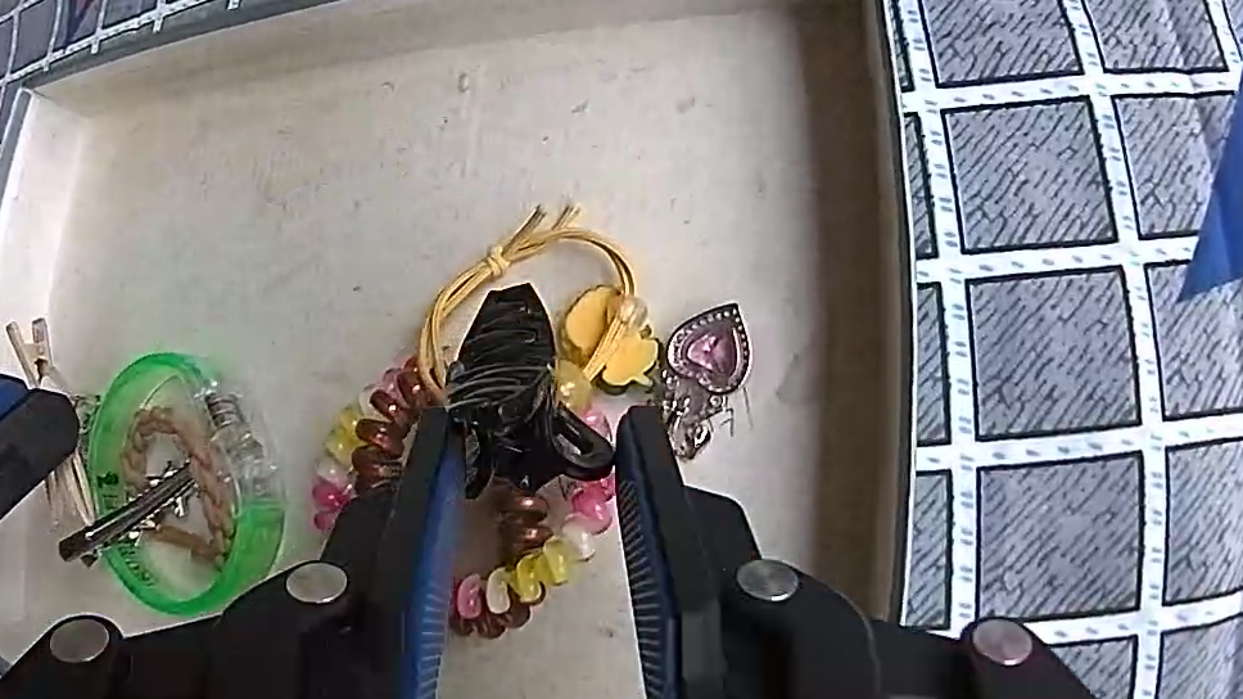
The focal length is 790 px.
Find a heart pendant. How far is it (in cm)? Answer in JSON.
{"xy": [712, 353], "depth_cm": 16.1}
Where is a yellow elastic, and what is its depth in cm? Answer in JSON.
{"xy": [504, 257], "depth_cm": 18.4}
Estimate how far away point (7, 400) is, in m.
0.18
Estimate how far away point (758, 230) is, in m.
0.17
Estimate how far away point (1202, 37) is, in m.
0.14
